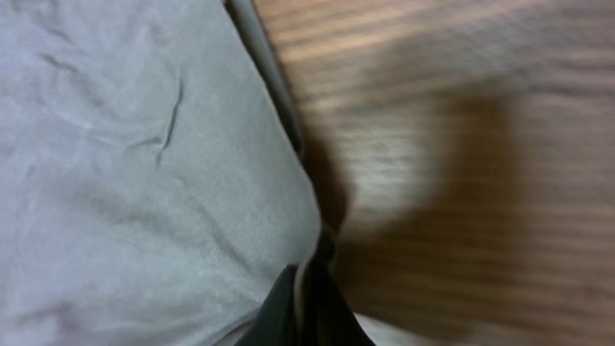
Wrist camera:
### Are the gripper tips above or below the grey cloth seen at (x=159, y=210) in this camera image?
below

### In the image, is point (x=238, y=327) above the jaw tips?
no

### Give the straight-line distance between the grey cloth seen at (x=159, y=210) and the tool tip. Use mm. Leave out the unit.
67

